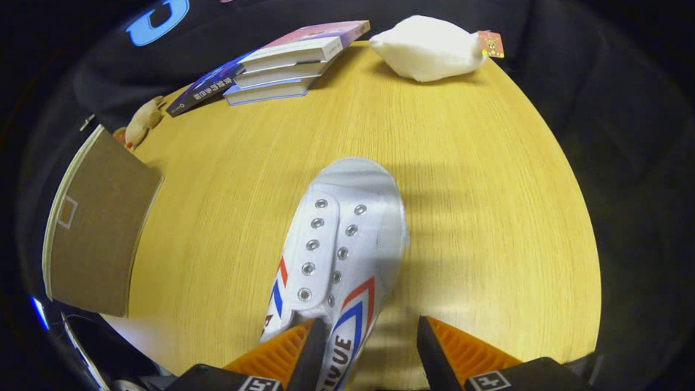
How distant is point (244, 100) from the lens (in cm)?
39.4

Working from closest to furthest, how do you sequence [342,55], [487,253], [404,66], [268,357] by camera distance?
1. [268,357]
2. [487,253]
3. [404,66]
4. [342,55]

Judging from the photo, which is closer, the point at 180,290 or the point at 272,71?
the point at 180,290

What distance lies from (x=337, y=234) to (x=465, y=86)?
13.87 inches

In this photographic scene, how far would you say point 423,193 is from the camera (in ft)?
0.700

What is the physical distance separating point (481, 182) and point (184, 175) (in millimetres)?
406

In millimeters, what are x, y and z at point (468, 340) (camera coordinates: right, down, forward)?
(61, 83, 88)

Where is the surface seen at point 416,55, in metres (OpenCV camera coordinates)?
(0.090, -0.235, 0.279)

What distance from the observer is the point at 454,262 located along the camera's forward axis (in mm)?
168

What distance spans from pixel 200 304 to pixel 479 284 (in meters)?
0.262

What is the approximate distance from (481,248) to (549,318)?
0.319 feet

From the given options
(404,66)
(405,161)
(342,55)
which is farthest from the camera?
(342,55)

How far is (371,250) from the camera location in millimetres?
151

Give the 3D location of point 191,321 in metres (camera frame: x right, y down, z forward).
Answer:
(-0.171, 0.140, 0.177)

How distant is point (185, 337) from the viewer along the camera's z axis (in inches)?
6.55

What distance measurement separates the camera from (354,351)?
114mm

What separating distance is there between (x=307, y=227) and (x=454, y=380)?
0.142 metres

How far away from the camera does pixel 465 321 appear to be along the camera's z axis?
0.137 meters

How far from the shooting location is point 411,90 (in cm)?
33.1

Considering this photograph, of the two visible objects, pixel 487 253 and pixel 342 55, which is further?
pixel 342 55

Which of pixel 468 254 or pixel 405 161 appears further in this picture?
pixel 405 161

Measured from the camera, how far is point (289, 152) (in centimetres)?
28.7

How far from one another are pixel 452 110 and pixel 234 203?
1.003ft
